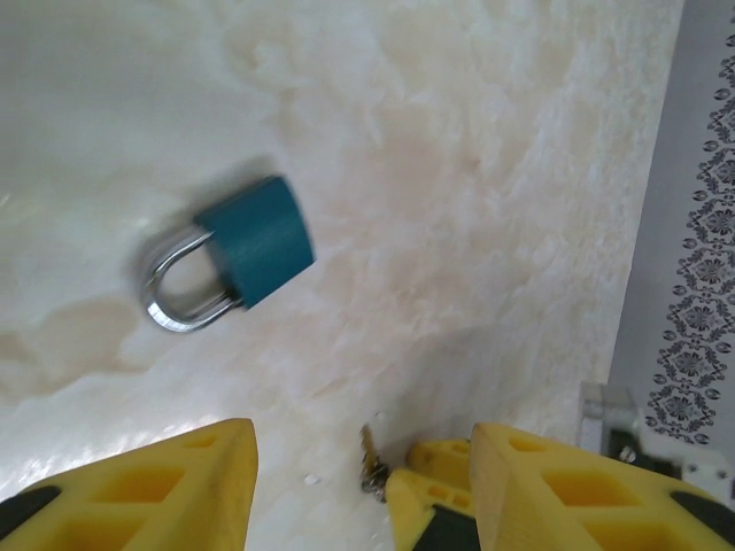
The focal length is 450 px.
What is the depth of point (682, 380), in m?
0.568
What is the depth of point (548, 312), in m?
0.386
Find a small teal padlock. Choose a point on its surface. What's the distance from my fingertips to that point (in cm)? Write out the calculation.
Where the fingertips would meet: at (363, 444), depth ~ 9.4 cm
Small teal padlock: at (254, 234), depth ~ 15.4 cm
Ahead = object depth - fingertip depth = 15.4 - 9.4 = 6.0 cm
Right of the fingertips ~ -3.7 cm
Down from the fingertips ~ -4.9 cm
Distance = sqrt(ahead**2 + right**2 + down**2) = sqrt(6.0**2 + (-3.7)**2 + (-4.9)**2) = 8.6 cm
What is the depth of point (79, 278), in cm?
13.1
